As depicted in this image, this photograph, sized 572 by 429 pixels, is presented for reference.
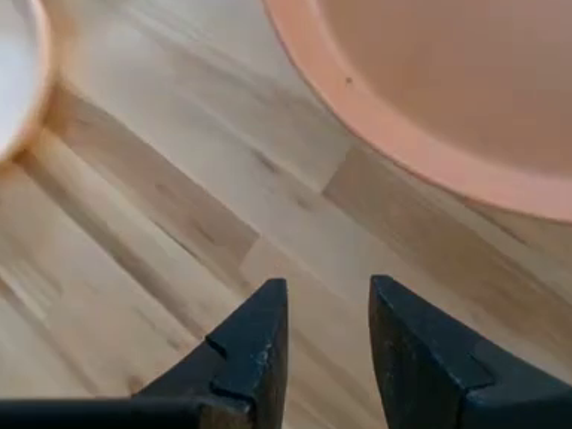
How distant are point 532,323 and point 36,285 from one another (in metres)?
0.37

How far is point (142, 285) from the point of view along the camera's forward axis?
1.174 ft

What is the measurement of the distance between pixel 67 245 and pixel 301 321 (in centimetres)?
20.5

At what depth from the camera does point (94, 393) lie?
374 mm

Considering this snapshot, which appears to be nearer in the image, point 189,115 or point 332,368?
point 332,368

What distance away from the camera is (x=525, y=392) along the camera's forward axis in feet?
0.20

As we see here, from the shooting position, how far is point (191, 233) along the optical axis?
0.34 meters

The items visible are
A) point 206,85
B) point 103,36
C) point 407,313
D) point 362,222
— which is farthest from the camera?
point 103,36

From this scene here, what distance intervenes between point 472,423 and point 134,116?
347mm

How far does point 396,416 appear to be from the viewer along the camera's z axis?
0.09 meters

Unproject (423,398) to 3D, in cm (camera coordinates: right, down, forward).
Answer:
(2.1, 2.8, 7.3)

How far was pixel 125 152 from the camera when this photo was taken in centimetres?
36.5

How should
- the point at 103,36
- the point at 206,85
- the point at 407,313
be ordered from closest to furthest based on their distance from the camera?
the point at 407,313 < the point at 206,85 < the point at 103,36

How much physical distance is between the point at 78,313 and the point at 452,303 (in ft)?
0.92

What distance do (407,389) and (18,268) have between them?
1.349 feet

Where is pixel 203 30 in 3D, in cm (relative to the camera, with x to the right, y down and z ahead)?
(-5.8, -13.0, 34.0)

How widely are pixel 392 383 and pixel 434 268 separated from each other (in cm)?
20.4

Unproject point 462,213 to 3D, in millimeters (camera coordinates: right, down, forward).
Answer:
(100, 0, 274)

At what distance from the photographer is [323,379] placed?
304 millimetres

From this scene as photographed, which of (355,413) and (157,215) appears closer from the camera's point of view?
(355,413)

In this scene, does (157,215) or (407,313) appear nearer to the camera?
(407,313)

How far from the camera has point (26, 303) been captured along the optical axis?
40.3cm

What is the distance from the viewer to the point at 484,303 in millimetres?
269
